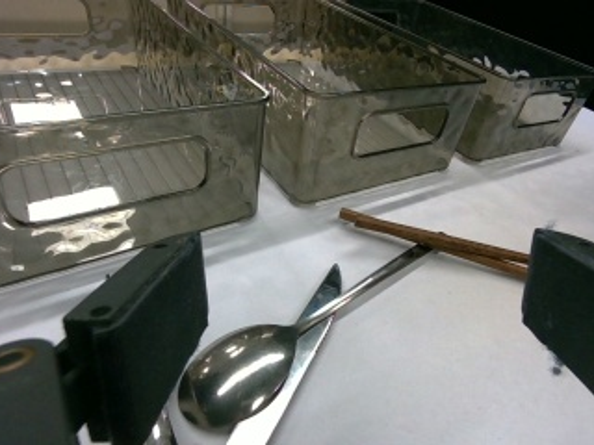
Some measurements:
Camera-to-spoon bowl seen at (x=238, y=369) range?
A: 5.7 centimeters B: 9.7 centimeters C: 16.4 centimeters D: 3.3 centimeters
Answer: C
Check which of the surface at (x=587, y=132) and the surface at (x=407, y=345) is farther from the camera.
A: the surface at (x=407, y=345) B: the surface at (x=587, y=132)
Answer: B
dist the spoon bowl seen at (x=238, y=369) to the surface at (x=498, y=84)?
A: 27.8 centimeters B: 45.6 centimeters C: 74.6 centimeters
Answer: A
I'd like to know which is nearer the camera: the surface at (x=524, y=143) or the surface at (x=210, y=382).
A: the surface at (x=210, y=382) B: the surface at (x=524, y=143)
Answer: A
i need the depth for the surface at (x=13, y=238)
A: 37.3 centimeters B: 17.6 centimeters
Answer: B
